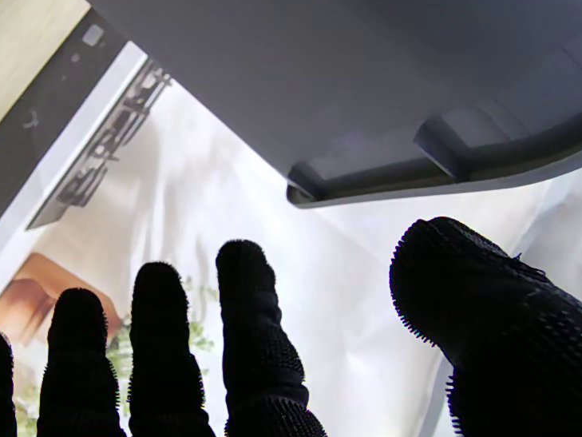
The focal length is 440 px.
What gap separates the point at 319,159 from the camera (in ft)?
0.642

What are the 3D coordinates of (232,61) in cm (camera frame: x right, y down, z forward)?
(-2.3, -6.1, 16.8)

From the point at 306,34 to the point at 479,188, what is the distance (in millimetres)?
69

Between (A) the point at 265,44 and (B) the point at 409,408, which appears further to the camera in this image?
(B) the point at 409,408

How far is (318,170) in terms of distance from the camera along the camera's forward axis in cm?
20.5

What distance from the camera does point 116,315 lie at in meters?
0.498

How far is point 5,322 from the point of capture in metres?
0.454

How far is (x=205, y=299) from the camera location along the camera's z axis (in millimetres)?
537

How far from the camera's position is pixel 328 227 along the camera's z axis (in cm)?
59.9

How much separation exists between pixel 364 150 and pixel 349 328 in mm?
448

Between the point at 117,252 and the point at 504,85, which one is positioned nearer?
the point at 504,85

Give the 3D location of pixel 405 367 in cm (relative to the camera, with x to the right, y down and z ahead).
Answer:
(14.4, 19.4, 61.6)

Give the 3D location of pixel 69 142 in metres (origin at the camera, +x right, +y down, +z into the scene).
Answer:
(-0.275, -0.096, 0.502)

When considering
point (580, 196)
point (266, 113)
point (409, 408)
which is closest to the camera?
point (266, 113)

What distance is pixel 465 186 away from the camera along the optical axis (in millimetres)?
147

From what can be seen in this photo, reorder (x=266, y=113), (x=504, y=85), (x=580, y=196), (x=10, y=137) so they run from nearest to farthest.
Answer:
(x=504, y=85) < (x=266, y=113) < (x=10, y=137) < (x=580, y=196)

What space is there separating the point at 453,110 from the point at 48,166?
493mm

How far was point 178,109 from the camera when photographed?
55.8cm

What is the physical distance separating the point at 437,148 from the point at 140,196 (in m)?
0.446

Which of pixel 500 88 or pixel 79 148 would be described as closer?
pixel 500 88

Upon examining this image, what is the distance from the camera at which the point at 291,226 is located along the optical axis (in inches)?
23.03

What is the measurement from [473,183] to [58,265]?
47.7 centimetres

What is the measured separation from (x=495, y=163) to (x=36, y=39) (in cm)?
47.3
